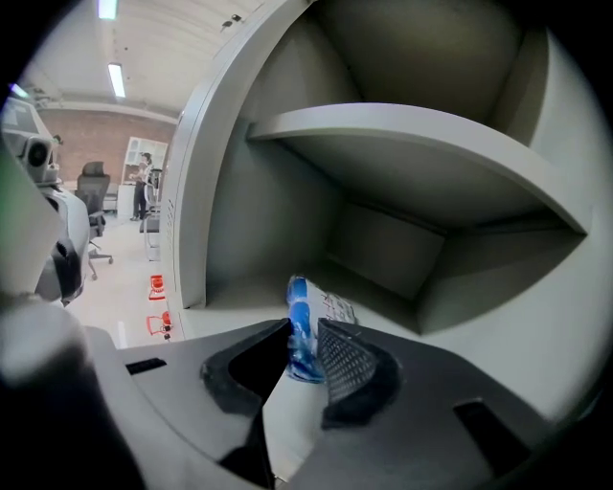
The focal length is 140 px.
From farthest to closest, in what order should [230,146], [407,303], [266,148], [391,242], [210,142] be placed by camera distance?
[391,242], [407,303], [266,148], [230,146], [210,142]

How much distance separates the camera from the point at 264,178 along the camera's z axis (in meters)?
0.176

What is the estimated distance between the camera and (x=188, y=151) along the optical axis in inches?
3.56

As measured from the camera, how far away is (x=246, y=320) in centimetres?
14.7

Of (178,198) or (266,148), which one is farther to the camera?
(266,148)

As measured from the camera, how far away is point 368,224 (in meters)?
0.398

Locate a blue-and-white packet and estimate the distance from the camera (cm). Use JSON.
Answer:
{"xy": [298, 300], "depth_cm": 13.0}

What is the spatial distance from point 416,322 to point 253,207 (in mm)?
366

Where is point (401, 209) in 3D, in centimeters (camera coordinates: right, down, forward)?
(23.2, -9.0, 30.7)

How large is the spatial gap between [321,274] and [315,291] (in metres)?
0.201

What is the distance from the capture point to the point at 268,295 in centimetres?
20.3

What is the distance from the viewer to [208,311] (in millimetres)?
136

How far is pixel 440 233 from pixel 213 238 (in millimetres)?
469

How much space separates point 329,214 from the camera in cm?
36.2

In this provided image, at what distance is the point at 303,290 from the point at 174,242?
0.140 m

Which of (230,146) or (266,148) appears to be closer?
(230,146)

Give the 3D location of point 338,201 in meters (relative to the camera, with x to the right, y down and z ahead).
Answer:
(0.088, -0.121, 0.375)

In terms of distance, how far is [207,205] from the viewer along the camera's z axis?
0.108m
